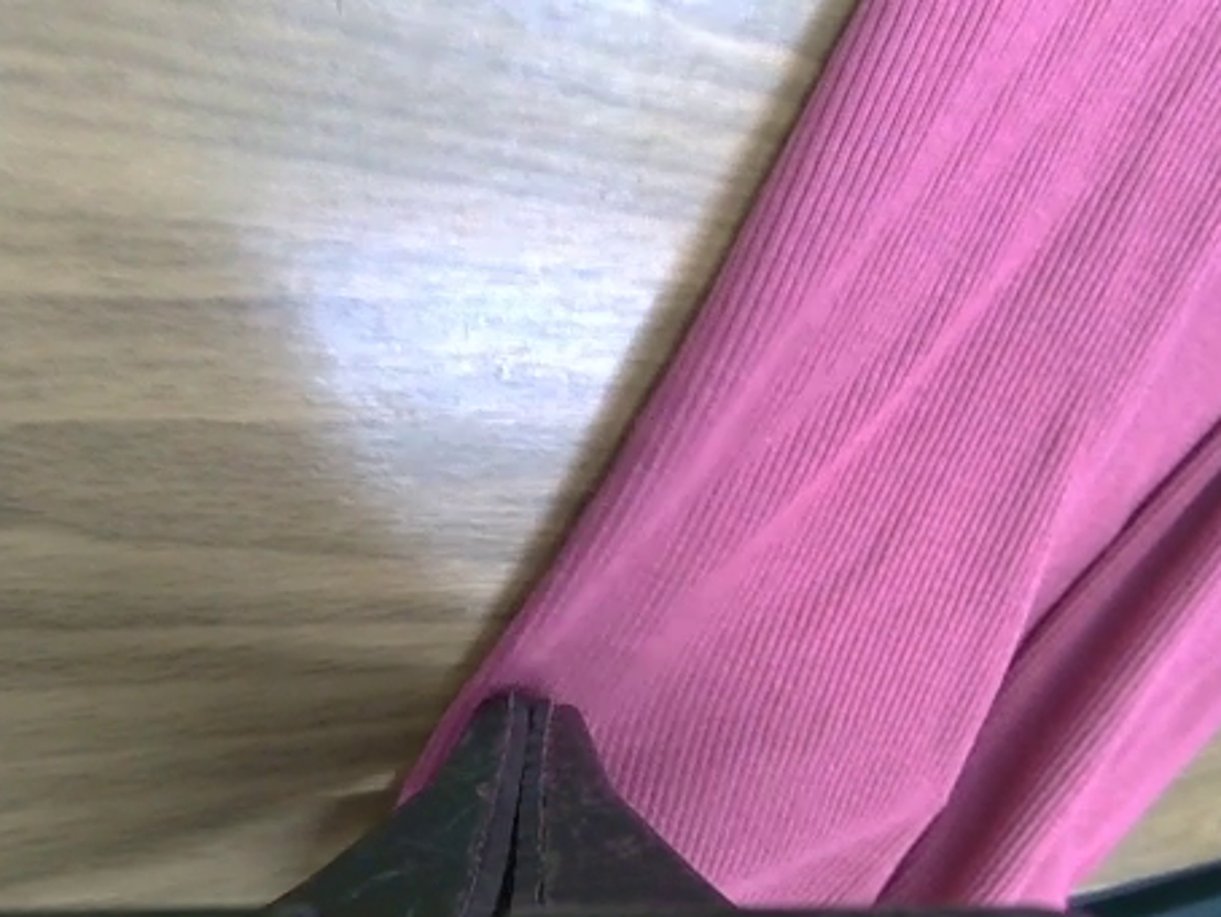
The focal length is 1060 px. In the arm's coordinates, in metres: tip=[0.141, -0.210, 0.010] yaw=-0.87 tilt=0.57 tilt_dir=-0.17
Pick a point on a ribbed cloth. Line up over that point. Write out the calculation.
Ribbed cloth: pixel (1036, 415)
Spot straight below the gripper: (522, 706)
Error right in the image ≈ 0.081 m
Error up in the image ≈ 0.035 m
Image right, in the arm's axes = (cos(yaw), sin(yaw)) = (cos(-0.87), sin(-0.87)) = (0.645, -0.764)
Image up, in the arm's axes = (-sin(yaw), cos(yaw)) = (0.764, 0.645)
Move = error right × image right + error up × image up = 0.081 × (0.645, -0.764) + 0.035 × (0.764, 0.645) = (0.079, -0.039) m
Target = tip + move = (0.141, -0.210) + (0.079, -0.039) = (0.220, -0.249) m
Distance to move = √(0.079² + (-0.039)²) = 0.088 m
Lined up already (within 0.02 m)? 0.088 ≥ 0.02, so no
